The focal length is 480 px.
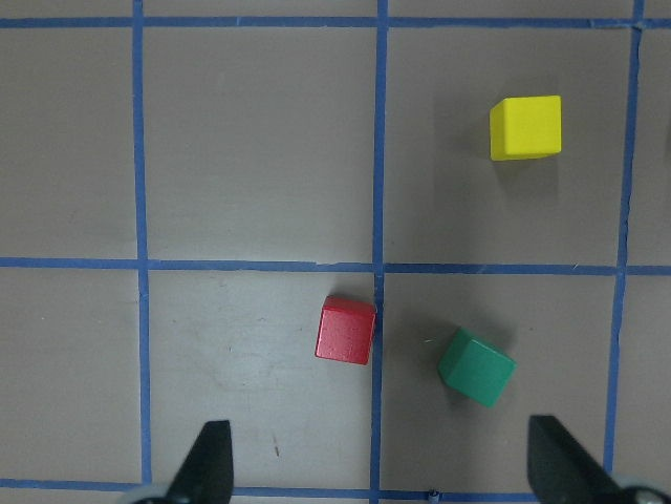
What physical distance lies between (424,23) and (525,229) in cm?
22.4

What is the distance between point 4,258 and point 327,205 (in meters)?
0.336

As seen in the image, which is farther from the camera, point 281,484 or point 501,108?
point 281,484

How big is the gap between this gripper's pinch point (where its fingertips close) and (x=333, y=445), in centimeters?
37.4

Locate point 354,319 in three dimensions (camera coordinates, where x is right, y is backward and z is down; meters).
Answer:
(0.013, -0.445, 0.063)

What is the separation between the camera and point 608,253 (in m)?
0.482

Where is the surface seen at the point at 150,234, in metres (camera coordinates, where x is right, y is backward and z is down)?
(-0.192, -0.491, -0.017)

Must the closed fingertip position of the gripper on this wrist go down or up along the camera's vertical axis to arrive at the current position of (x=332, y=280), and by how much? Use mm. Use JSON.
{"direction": "up", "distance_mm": 28}

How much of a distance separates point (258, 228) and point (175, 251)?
8.8 cm

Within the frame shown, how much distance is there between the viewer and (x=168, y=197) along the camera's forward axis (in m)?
0.487

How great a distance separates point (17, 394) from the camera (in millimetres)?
508

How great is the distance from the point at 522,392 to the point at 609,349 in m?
0.097

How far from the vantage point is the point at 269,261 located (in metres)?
0.491

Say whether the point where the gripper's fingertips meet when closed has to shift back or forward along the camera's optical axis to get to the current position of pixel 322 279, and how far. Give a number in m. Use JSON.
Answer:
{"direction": "forward", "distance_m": 0.331}

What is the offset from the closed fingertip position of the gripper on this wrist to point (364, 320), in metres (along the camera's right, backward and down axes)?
(0.010, -0.285, 0.005)

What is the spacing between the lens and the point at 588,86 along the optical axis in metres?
0.469

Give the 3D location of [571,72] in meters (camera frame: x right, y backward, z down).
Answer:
(0.224, -0.468, -0.172)

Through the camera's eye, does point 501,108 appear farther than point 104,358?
No

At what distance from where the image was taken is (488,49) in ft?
1.535

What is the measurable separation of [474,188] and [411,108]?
0.100 metres

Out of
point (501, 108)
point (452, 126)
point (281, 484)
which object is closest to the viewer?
point (501, 108)

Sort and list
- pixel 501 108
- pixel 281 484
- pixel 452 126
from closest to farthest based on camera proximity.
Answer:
pixel 501 108, pixel 452 126, pixel 281 484

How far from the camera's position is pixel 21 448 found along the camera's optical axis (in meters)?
0.513

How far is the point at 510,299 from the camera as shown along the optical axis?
488 mm

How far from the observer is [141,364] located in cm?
50.2

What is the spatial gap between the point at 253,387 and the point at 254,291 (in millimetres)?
101
